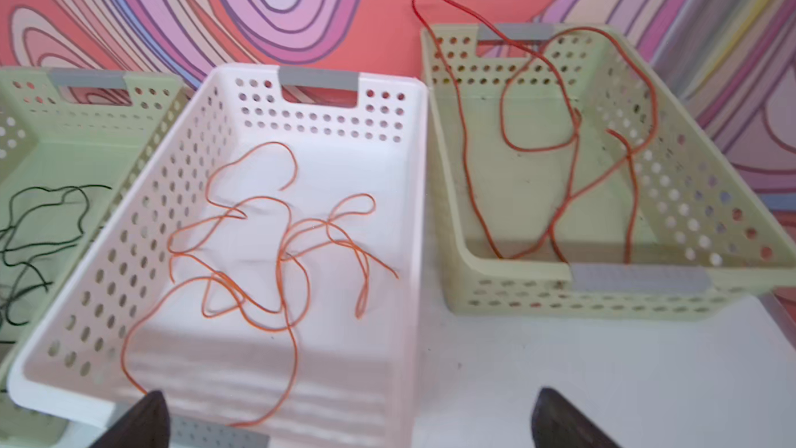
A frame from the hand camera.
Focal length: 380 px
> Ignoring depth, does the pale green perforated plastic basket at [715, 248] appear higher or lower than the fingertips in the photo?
higher
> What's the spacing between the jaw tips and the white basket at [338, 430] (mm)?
~182 millimeters
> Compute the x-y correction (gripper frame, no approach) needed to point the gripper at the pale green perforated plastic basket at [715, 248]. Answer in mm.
right by 278 millimeters, down by 76 millimeters
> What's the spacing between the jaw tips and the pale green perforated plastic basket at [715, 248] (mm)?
~335 millimeters
